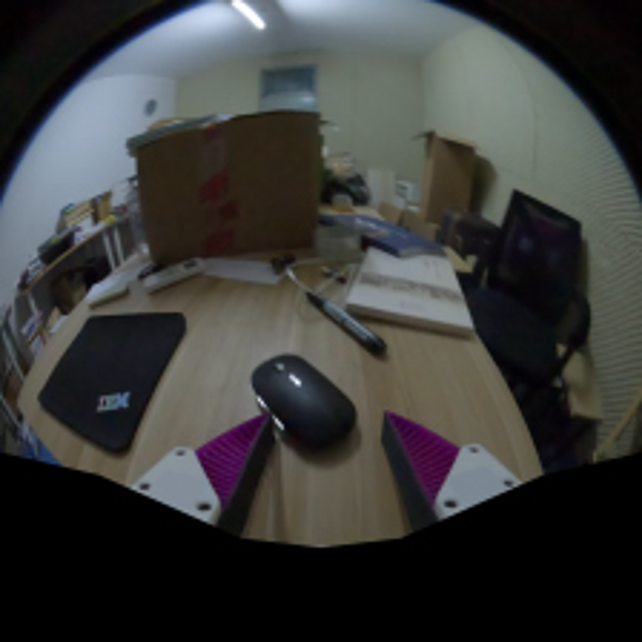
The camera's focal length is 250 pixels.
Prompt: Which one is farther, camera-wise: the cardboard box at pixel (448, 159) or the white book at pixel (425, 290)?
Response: the cardboard box

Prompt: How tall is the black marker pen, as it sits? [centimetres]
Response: 1.8 cm

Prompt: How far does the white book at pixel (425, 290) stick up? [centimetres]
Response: 2.0 cm

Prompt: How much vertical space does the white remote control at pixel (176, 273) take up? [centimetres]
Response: 1.7 cm

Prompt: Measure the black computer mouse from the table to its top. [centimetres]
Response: 3.2 cm

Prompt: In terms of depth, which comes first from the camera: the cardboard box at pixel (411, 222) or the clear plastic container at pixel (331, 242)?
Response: the clear plastic container

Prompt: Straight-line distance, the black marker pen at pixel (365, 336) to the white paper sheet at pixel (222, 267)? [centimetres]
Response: 32.5 cm

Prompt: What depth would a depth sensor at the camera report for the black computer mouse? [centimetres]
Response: 17.8 cm

